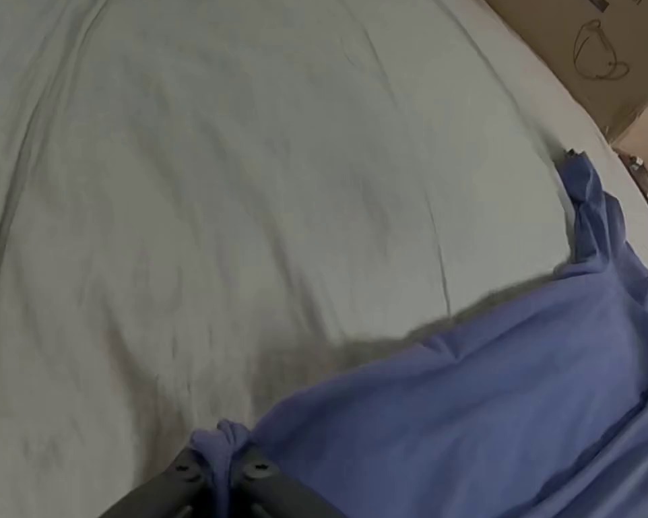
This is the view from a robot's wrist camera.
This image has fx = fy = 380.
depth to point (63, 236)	15.9cm
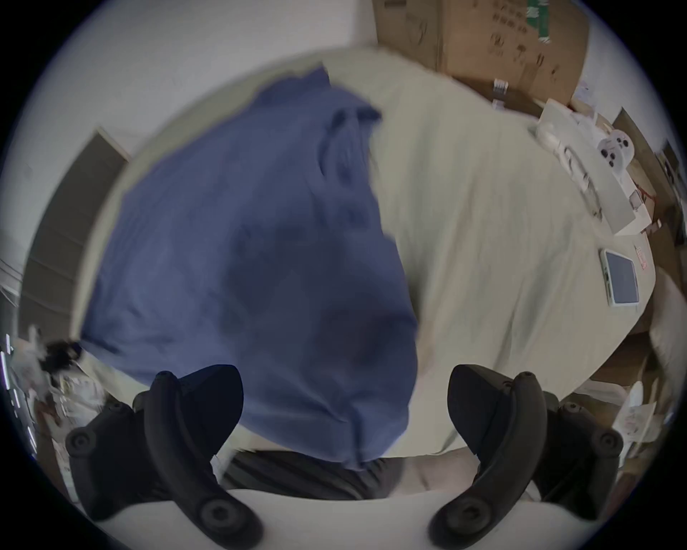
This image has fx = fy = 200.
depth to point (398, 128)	19.7cm
